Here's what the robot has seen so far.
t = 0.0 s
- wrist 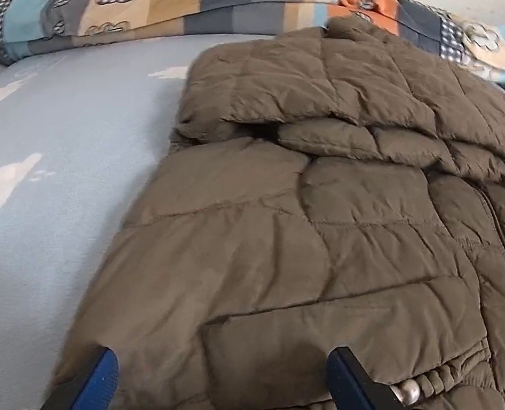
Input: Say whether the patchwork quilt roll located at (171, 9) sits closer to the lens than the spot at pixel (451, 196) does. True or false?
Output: False.
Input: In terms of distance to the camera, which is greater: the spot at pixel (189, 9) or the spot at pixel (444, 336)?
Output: The spot at pixel (189, 9).
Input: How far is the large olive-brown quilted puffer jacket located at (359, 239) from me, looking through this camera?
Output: 6.5 in.
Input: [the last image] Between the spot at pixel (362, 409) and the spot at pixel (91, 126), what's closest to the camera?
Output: The spot at pixel (362, 409).
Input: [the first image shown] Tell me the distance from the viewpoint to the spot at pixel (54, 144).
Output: 12.1 in.
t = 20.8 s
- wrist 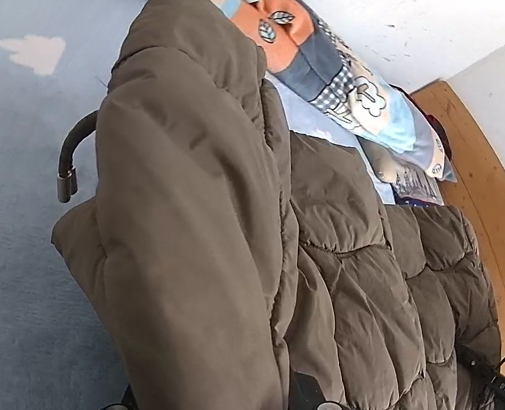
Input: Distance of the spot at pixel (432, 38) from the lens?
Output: 43.6 in.
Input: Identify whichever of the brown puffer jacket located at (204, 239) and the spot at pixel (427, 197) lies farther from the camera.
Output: The spot at pixel (427, 197).
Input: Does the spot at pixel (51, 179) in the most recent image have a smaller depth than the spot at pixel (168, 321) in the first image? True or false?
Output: False.
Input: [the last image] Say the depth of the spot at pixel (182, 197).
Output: 2.8 in.
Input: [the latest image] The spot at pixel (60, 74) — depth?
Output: 10.1 in.
